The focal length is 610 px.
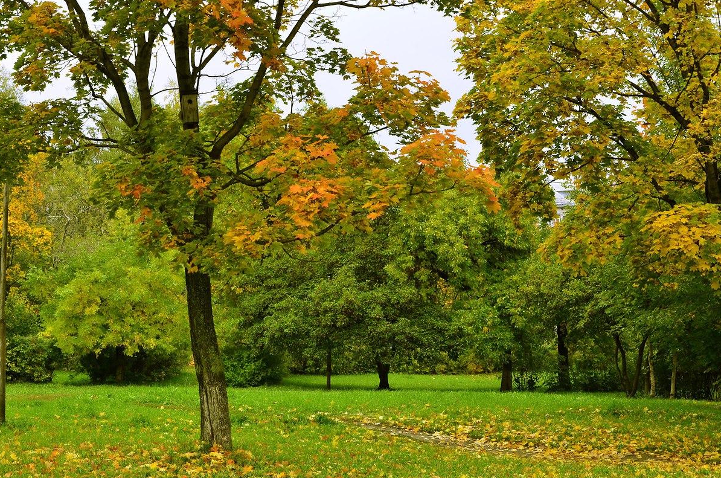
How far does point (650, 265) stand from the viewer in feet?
41.4

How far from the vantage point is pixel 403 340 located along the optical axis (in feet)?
79.1

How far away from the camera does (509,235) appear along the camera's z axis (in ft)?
85.5

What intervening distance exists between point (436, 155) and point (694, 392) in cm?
2632

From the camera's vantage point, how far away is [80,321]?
24.7 meters

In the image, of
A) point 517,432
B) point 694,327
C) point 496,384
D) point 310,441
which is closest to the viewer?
point 310,441

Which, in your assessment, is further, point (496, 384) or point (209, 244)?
point (496, 384)

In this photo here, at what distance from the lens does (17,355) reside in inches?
978

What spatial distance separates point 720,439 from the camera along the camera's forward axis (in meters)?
12.9

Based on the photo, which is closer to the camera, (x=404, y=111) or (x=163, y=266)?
(x=404, y=111)

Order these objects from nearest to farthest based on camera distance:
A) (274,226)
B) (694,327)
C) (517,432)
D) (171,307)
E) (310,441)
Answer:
(274,226) → (310,441) → (517,432) → (694,327) → (171,307)

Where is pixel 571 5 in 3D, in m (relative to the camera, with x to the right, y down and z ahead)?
(3.91, -4.33, 11.25)

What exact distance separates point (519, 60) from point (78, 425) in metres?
11.1

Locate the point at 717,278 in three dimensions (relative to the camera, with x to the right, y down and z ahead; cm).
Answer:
(633, 70, 1067)

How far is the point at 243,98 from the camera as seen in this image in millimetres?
10474

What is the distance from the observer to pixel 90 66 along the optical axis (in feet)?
28.8

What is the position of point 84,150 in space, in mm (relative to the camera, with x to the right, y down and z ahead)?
(-4405, -1418, 9806)

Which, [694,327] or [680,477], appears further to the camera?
[694,327]

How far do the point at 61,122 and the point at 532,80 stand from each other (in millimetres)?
7935

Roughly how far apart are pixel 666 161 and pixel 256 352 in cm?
1987

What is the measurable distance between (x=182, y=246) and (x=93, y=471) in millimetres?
3069

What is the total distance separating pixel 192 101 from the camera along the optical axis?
32.1 ft

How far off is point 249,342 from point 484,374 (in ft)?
69.7
